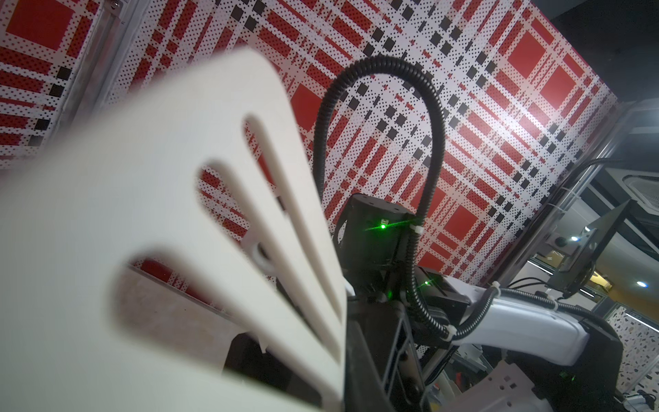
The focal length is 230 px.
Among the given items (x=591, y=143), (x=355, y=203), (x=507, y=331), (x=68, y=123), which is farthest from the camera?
(x=591, y=143)

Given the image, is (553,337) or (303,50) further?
(303,50)

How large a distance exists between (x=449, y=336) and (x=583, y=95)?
27.36 inches

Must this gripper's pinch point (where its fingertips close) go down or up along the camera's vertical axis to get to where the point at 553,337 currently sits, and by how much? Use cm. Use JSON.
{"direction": "down", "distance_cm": 10.2}

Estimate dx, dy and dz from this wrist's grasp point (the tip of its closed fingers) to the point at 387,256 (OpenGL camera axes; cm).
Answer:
(5.1, 0.4, -12.5)

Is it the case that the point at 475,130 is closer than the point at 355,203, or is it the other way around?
the point at 355,203

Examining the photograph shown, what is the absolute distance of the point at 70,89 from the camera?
440 millimetres

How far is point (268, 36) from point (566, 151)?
2.480 feet

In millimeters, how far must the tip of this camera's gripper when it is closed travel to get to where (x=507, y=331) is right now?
283

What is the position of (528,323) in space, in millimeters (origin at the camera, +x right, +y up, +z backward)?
(228, -133, -273)

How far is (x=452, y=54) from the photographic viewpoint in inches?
20.18

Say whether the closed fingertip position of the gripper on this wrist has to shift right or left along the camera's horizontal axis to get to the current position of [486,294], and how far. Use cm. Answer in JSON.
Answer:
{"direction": "right", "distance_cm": 17.3}

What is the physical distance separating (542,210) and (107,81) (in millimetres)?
1045

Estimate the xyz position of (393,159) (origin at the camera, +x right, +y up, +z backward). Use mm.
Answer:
(139, 97, -552)

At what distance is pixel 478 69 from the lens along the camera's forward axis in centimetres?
52.4

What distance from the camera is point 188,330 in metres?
0.455

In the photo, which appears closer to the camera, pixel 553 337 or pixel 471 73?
pixel 553 337

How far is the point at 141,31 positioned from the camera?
1.491 feet

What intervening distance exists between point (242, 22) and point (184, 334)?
1.918 ft

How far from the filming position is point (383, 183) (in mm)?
562

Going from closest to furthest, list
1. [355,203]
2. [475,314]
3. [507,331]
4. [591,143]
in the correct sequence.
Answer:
[355,203] < [475,314] < [507,331] < [591,143]

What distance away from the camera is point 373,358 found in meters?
0.125

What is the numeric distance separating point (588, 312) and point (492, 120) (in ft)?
1.333

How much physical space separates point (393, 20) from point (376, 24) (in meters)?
0.037

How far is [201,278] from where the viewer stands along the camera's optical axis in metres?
0.042

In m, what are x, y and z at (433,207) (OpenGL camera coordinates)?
(0.249, -0.011, -0.585)

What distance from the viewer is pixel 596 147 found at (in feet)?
1.910
